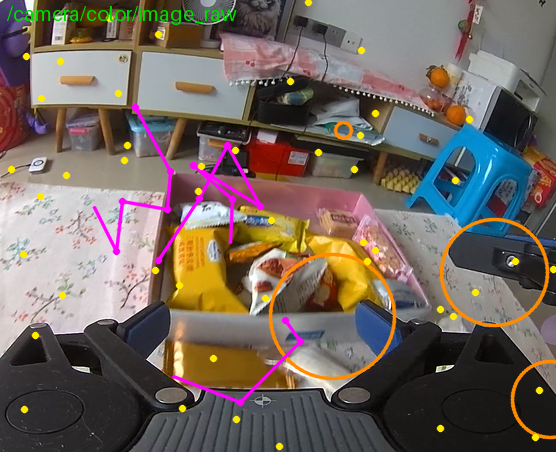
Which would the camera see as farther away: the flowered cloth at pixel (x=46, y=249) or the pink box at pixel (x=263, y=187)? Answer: I think the pink box.
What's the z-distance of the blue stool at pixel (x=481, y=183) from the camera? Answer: Maybe 37.0 in.
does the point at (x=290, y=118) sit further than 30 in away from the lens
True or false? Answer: True.
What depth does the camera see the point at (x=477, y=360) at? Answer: I'd say 2.6 in.
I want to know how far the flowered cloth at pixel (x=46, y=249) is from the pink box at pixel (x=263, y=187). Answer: Roughly 10.3 in.
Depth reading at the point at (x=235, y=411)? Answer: The depth is 2.2 in.
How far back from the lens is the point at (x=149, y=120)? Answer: About 40.1 in from the camera.
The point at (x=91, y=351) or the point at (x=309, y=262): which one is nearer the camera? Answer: The point at (x=91, y=351) is closer to the camera.
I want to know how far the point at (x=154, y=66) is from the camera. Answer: Looks like 32.3 in.
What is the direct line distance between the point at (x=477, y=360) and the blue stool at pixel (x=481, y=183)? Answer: Looks like 44.1 in.
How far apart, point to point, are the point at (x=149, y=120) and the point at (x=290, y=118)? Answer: I get 19.9 in.
